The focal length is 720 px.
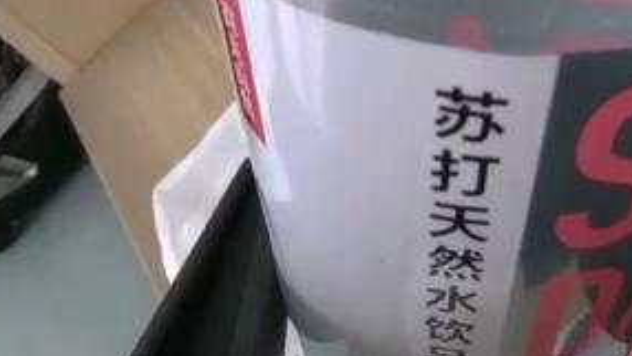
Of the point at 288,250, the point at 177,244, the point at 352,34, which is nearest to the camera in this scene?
the point at 352,34

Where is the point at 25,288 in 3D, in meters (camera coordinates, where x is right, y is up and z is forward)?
(-0.650, -0.251, 1.698)

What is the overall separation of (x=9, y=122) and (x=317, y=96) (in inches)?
68.44

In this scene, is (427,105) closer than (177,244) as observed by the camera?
Yes

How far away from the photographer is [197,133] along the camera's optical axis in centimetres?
54.4

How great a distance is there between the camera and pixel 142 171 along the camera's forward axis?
555 millimetres

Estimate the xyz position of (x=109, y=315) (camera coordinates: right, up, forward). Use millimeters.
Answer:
(-419, -282, 1525)

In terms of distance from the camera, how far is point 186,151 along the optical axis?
541mm

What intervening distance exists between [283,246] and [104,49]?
2.051 ft

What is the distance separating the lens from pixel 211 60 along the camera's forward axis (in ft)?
1.924

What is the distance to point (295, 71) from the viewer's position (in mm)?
64

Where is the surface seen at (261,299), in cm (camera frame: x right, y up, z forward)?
(-0.7, -1.5, 9.1)

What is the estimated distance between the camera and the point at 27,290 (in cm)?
169.3

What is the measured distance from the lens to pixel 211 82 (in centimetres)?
57.0

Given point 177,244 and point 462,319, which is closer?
point 462,319

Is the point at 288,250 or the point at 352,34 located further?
the point at 288,250

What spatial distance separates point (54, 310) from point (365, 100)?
5.509ft

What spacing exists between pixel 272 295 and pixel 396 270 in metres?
0.026

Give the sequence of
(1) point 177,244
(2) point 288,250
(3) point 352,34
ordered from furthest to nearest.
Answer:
1. (1) point 177,244
2. (2) point 288,250
3. (3) point 352,34

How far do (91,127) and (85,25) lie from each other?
94 millimetres

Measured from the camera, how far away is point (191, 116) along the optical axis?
0.560 m

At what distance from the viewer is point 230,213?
10.5cm
